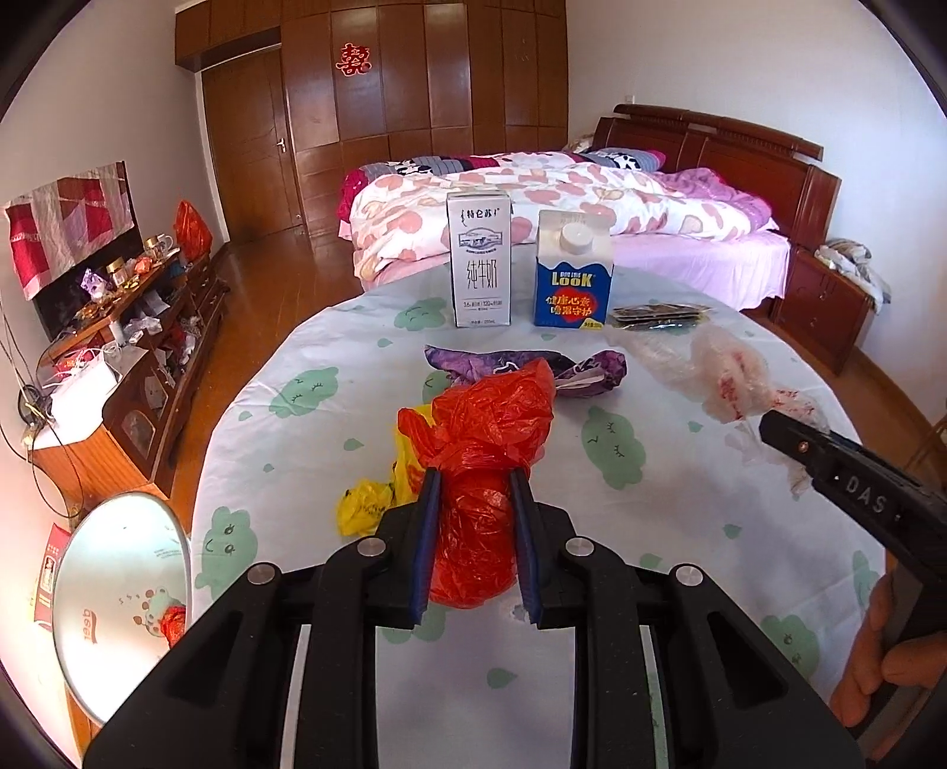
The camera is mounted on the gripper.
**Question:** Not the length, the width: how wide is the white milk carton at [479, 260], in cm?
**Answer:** 5.4 cm

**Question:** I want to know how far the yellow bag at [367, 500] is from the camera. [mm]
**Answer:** 188 mm

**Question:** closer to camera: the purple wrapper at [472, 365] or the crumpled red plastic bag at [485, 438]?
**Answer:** The crumpled red plastic bag

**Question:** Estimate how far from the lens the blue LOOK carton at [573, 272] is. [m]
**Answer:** 0.317 m

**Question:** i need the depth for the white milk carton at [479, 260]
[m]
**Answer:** 0.314 m

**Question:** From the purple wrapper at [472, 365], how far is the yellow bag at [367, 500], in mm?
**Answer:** 116 mm

